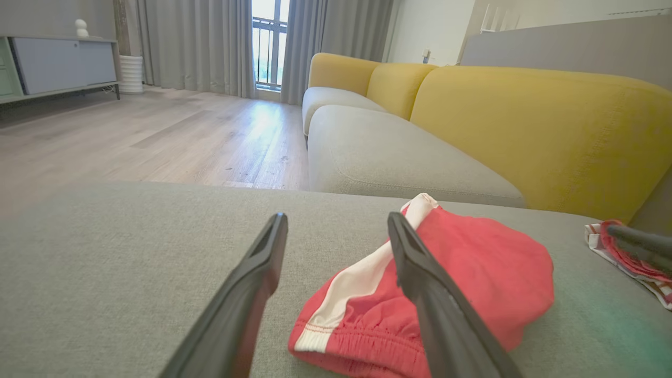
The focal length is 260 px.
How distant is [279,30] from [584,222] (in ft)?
12.259

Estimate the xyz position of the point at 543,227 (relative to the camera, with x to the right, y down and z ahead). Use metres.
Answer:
(0.348, 0.046, 0.420)

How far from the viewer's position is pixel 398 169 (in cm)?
64.6

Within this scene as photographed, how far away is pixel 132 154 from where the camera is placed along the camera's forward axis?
128.6 cm

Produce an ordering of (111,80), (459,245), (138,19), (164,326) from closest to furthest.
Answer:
(164,326) < (459,245) < (111,80) < (138,19)

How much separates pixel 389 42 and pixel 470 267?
355.7 cm

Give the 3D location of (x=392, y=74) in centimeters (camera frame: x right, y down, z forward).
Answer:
(44.2, -97.4, 197.0)

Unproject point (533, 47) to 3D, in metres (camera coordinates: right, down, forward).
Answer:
(0.898, -0.695, 1.122)

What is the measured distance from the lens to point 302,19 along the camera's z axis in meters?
3.071

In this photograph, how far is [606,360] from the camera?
0.659ft

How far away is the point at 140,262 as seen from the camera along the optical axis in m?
0.226

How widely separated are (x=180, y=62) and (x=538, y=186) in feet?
12.584

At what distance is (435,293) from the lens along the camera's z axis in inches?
2.75

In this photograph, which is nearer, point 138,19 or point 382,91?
point 382,91

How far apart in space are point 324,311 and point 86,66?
2.732 meters

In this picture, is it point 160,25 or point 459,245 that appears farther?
point 160,25

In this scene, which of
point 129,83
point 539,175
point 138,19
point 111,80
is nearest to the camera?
point 539,175

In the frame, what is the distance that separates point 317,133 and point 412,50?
191.3 cm

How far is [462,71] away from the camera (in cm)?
120.0

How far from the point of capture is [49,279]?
19.8 cm

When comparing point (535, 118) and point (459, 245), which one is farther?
point (535, 118)

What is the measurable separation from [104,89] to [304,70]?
216.0cm

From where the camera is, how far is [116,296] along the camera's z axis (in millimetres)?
192
